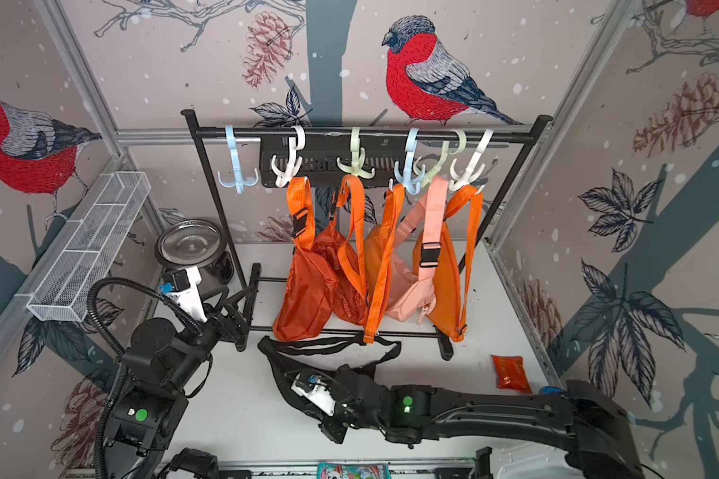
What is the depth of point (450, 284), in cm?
89.1
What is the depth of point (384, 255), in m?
0.758
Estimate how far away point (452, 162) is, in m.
0.707
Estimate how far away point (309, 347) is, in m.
0.968
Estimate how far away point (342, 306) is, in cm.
96.7
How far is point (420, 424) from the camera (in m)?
0.520
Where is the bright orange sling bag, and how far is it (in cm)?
(451, 281), 89.5 cm
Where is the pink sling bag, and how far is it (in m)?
(413, 298), 0.857 m
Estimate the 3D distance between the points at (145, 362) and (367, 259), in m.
0.631
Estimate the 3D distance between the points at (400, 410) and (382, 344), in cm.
42.1
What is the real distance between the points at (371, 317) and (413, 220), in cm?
26.8
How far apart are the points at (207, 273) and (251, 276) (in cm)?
15.6
